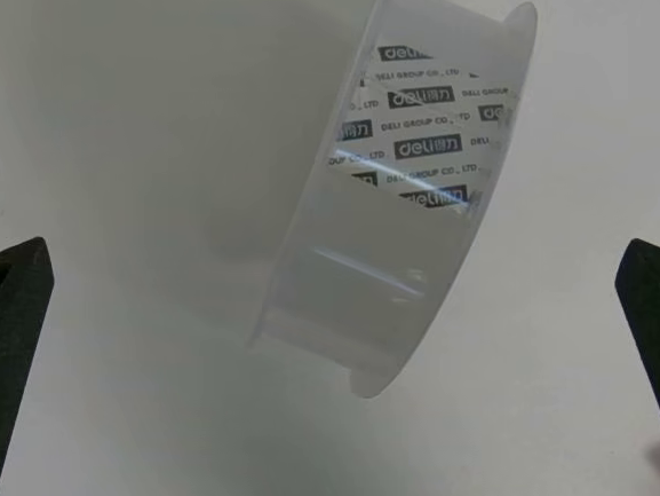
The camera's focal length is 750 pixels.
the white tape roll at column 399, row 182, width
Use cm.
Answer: About 3.5 centimeters across.
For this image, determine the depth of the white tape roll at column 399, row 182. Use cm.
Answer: Depth: 14.8 centimeters.
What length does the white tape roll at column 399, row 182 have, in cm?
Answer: About 8.4 centimeters, I think.
